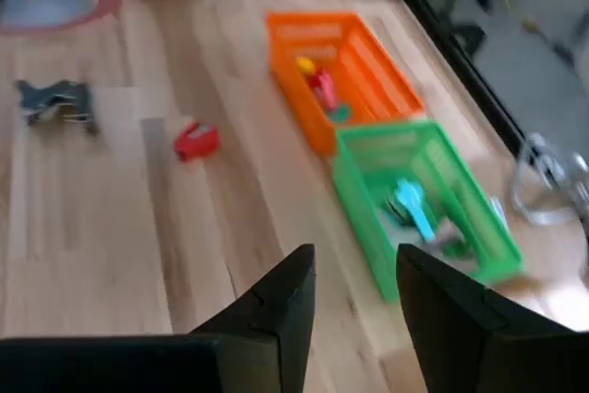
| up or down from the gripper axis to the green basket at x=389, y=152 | Down. |
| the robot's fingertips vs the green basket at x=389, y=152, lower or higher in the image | Lower. |
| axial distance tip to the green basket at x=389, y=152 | 23.8 centimeters. |
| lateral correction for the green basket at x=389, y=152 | Right. |
